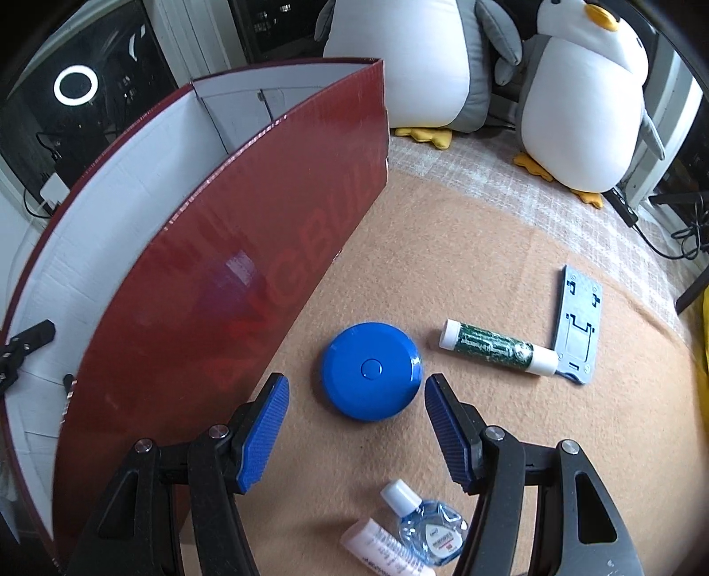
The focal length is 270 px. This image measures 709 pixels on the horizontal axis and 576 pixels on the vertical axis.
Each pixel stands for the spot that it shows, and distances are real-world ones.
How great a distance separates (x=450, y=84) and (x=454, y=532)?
30.4 centimetres

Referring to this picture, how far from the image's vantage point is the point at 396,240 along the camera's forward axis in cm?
17.5

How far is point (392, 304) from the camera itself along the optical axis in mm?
157

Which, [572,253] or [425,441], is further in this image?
[572,253]

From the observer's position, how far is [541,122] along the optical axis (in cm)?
15.2

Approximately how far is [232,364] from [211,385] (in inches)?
0.57

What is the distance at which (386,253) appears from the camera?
171 mm

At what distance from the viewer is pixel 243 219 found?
85mm

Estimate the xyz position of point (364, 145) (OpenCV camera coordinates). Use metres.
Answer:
(0.005, -0.091, 0.134)

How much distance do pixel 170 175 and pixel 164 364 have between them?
217mm

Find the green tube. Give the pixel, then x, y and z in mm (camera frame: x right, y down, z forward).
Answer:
(498, 348), at (73, 21, 126)

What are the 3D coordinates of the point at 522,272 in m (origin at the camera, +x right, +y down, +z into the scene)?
(0.111, -0.023, 0.158)

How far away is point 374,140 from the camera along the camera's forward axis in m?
0.142

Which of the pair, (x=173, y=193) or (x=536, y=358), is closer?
(x=536, y=358)

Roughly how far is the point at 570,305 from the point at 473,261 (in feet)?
0.245

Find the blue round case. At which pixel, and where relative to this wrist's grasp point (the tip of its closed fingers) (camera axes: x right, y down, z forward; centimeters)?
[371,371], offset (0.6, -0.6, 0.0)

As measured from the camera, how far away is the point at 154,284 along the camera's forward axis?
0.062 m

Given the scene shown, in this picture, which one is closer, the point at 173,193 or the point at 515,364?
the point at 515,364

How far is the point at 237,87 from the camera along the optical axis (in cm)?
15.1
